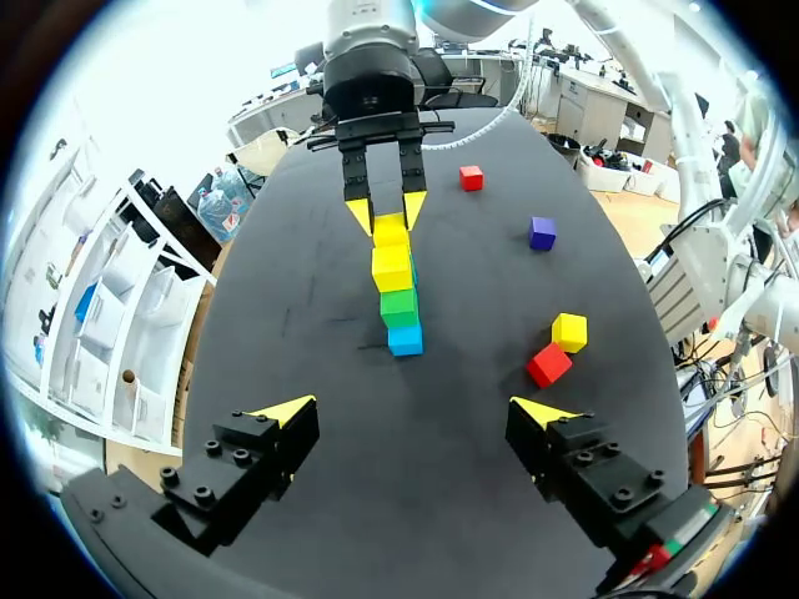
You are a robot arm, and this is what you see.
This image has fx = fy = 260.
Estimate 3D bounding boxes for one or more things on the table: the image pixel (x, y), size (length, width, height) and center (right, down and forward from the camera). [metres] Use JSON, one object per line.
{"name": "red cube", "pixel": [547, 366], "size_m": [0.033, 0.030, 0.030], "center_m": [0.141, 0.066, 0.219]}
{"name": "blue cube", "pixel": [402, 342], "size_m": [0.032, 0.019, 0.034], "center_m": [0.008, 0.044, 0.258]}
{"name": "purple cube", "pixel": [542, 235], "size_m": [0.036, 0.030, 0.031], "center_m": [0.181, -0.084, 0.300]}

